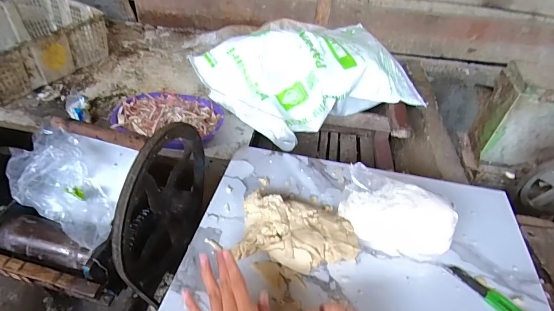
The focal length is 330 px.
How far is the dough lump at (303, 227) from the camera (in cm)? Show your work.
Edges: (244, 222), (360, 248)
Physical size ≈ 17.2 cm
Size in the image = sqrt((360 - 244)^2 + (248 - 222)^2) = 119 px
Depth = focal length * physical size / size in the image = 330 * 17.2 / 119 = 47.7 cm
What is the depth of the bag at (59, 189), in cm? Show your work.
Edges: (35, 137), (94, 248)
Physical size ≈ 18.8 cm
Size in the image = sqrt((94 - 35)^2 + (248 - 137)^2) = 126 px
Depth = focal length * physical size / size in the image = 330 * 18.8 / 126 = 49.2 cm
